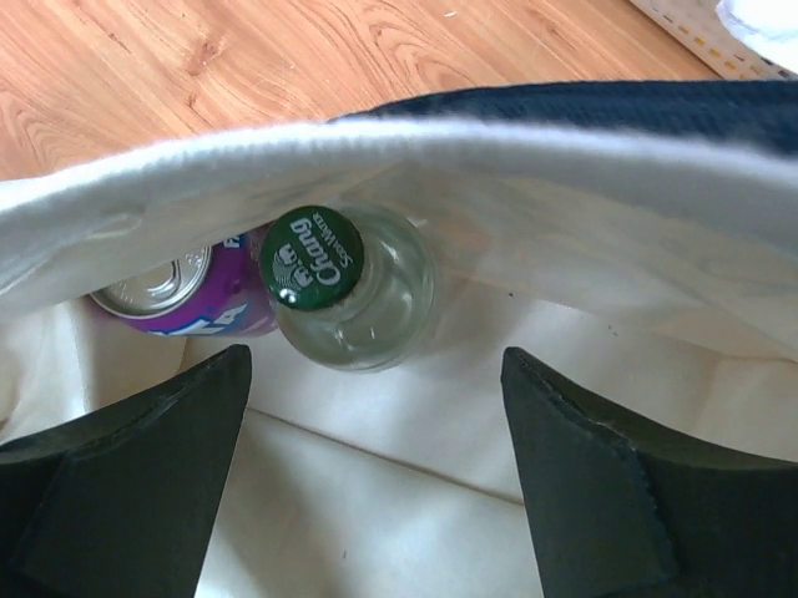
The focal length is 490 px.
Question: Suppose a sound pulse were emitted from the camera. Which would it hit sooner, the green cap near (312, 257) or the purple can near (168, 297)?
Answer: the green cap

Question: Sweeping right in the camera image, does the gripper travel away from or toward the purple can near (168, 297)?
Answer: away from

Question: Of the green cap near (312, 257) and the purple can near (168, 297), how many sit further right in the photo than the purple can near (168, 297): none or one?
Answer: one

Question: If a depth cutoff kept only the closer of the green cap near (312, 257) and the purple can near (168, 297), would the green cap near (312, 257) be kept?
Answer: yes

